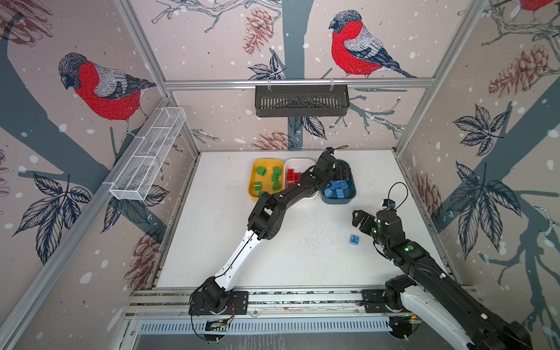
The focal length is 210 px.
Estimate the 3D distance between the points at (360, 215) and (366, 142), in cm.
61.5
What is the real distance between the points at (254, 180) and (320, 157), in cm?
41.7
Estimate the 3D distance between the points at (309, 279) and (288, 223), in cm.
24.2
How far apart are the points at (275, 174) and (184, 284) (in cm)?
60.1
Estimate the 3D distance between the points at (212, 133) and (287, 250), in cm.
75.4
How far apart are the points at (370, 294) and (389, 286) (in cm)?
11.5
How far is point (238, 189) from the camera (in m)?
1.076
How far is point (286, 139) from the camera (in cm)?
123.3
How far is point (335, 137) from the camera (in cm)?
121.8
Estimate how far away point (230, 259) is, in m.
0.662
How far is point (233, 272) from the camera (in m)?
0.650
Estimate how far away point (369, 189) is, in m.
1.060
